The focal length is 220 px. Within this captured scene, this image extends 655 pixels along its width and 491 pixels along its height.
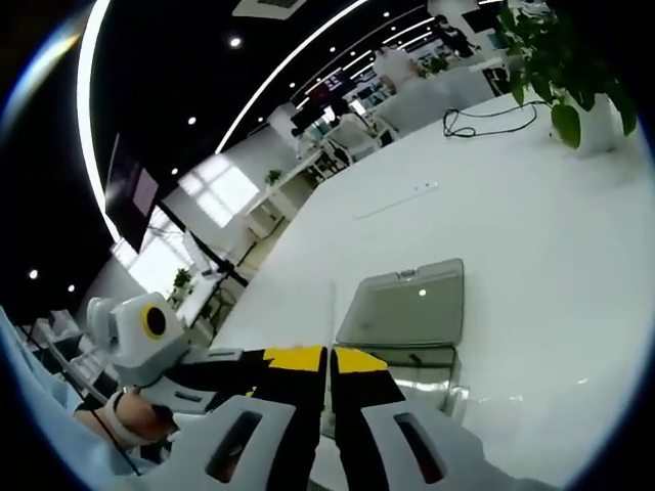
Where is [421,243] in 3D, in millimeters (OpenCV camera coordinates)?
(161, -11, 351)

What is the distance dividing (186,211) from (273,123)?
131.75 inches

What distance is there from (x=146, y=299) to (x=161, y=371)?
0.060 metres

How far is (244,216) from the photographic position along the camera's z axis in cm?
496.6

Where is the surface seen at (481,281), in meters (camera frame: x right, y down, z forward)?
(0.193, 0.040, 0.221)

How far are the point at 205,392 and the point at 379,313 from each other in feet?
0.748

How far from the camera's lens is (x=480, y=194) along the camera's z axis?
31.7cm

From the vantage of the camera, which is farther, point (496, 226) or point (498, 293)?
point (496, 226)

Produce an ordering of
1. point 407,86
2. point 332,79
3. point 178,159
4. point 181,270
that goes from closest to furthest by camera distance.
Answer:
point 407,86 → point 332,79 → point 181,270 → point 178,159

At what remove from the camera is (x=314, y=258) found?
59.6cm

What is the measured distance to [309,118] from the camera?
3.178 metres

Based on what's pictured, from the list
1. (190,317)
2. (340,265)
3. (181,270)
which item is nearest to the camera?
(340,265)

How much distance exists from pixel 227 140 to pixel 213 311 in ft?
14.601

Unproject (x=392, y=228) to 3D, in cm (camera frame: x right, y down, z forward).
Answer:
(13.6, -4.5, 44.3)

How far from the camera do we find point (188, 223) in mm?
4171

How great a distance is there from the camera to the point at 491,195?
294 millimetres

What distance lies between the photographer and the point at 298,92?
471.6 cm

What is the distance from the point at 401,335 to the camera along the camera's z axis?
22.6 cm

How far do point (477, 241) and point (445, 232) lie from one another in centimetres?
6.8

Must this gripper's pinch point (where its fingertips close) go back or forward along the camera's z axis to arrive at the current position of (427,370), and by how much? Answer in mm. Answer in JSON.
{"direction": "forward", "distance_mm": 68}

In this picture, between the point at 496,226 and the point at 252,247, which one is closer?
the point at 496,226

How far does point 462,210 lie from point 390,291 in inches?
7.95

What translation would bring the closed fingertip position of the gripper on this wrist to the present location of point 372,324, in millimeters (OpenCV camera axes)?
(53, 36, 143)

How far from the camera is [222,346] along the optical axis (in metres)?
0.591

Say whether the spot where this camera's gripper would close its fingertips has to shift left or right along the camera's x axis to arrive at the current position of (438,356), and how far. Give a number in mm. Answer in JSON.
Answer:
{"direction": "right", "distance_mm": 108}

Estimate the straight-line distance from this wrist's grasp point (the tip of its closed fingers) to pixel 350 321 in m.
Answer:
0.172

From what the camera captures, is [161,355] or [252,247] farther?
[252,247]
